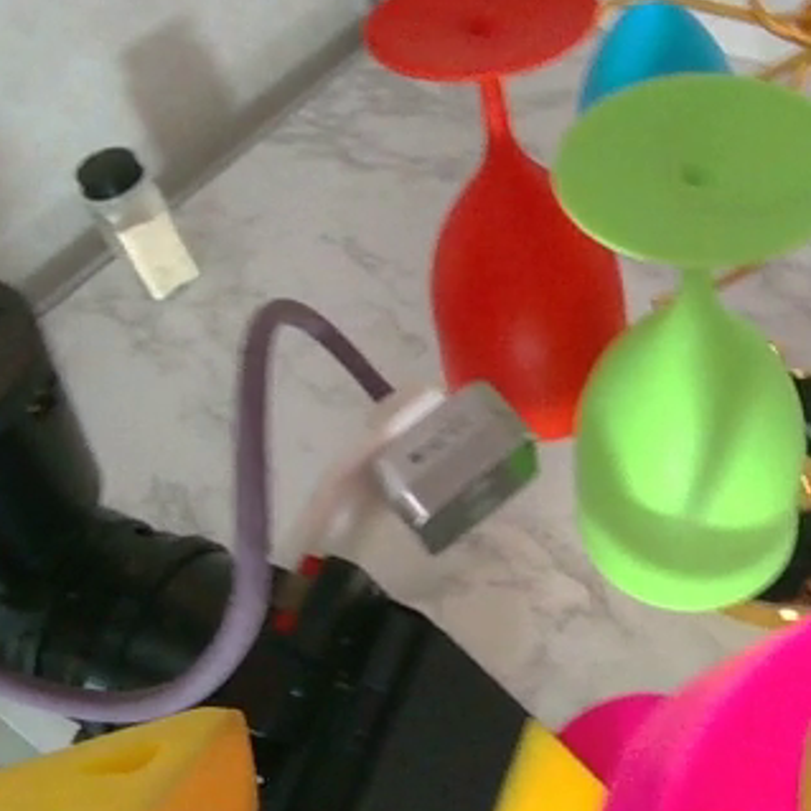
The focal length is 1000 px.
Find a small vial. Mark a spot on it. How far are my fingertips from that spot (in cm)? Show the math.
Where the fingertips would meet: at (526, 765), depth: about 9.3 cm
Small vial: at (128, 207), depth: about 67.2 cm
Forward = object depth - fingertip depth = 67.2 - 9.3 = 57.9 cm
Right of the fingertips: about -26.5 cm
Down from the fingertips: about -15.2 cm
Total distance = sqrt(forward^2 + right^2 + down^2) = sqrt(57.9^2 + (-26.5)^2 + (-15.2)^2) = 65.5 cm
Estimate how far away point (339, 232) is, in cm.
75.6
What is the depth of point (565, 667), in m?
0.496
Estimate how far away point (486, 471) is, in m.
0.268
